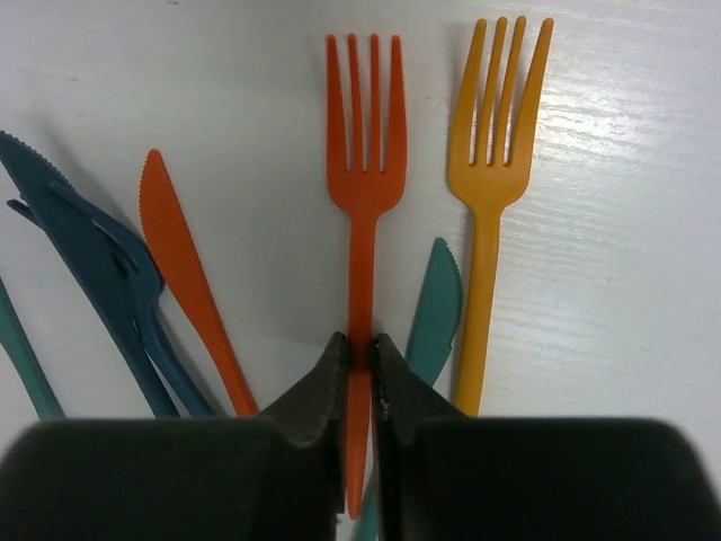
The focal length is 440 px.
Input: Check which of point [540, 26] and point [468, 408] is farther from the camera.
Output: point [468, 408]
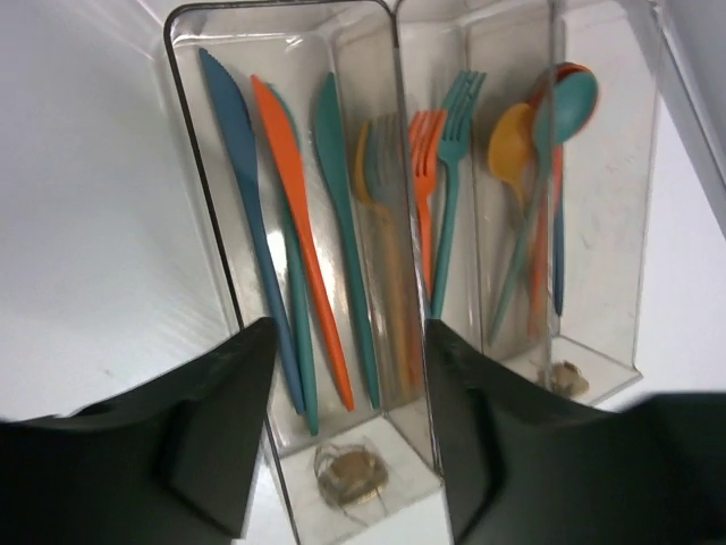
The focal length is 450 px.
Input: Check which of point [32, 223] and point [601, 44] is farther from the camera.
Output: point [601, 44]
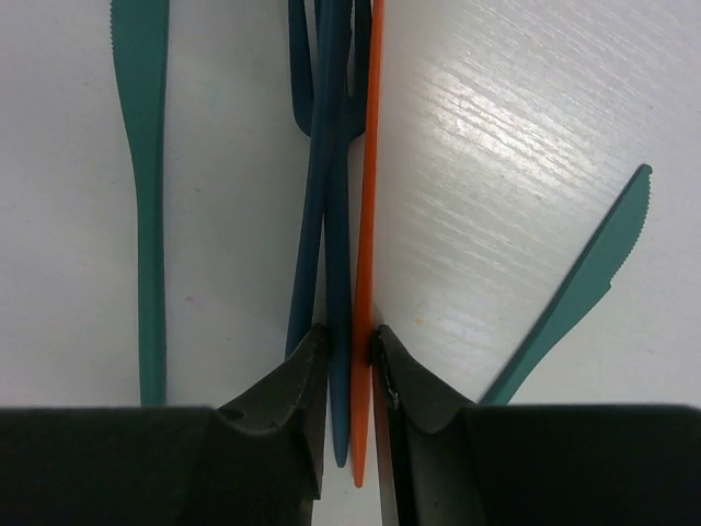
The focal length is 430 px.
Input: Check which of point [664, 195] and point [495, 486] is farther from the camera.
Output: point [664, 195]
